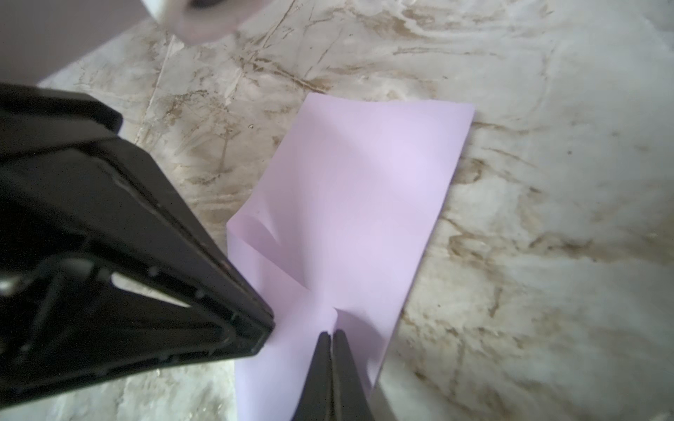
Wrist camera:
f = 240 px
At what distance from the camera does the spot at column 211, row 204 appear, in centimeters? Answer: Depth: 14.7 cm.
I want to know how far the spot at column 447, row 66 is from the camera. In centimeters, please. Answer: 12.8 cm or so.
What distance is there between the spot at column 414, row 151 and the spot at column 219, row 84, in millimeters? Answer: Around 163 mm, point to point.
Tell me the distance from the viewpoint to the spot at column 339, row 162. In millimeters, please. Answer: Looks like 127 mm.
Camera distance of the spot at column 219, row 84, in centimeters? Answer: 18.8 cm, roughly.
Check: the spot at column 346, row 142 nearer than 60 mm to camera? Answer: No
